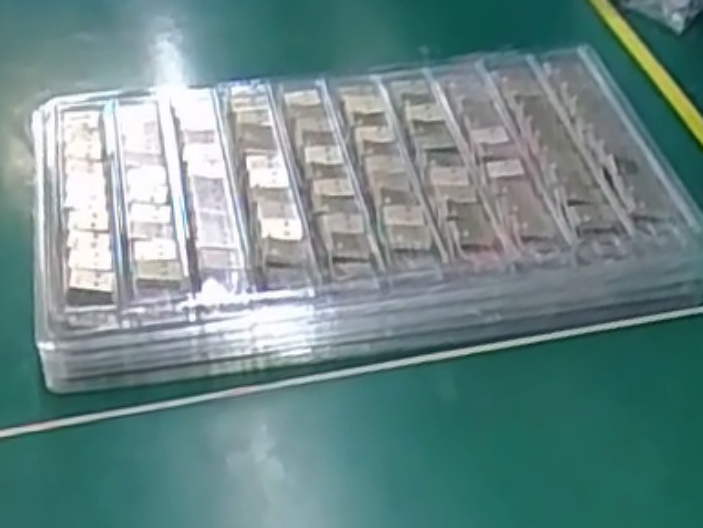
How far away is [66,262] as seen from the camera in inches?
17.72

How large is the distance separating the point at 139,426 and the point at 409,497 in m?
0.118

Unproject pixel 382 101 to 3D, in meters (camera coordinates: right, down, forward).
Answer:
(0.016, -0.082, 0.536)

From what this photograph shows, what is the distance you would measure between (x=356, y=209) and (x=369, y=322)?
0.059 meters

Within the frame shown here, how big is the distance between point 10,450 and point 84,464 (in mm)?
34

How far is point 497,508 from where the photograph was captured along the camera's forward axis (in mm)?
396

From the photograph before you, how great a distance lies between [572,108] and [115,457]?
0.940 ft

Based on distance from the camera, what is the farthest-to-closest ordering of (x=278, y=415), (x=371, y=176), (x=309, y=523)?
(x=371, y=176)
(x=278, y=415)
(x=309, y=523)

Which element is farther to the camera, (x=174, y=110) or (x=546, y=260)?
(x=174, y=110)

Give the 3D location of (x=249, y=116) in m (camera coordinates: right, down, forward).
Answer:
(-0.051, -0.074, 0.525)

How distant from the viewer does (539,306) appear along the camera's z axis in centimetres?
46.2

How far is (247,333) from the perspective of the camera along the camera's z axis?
0.442 meters

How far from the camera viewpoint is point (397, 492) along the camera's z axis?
402 mm

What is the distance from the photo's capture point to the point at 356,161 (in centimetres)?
50.1

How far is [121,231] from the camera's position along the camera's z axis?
18.35 inches

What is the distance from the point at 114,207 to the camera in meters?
0.472

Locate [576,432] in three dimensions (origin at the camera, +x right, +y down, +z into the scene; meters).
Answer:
(0.091, 0.068, 0.418)

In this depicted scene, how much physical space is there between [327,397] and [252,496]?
0.059 meters

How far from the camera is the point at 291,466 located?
0.415 metres

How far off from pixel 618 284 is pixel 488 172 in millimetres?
81

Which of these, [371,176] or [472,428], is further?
[371,176]

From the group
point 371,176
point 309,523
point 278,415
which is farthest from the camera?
point 371,176

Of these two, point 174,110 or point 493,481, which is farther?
point 174,110
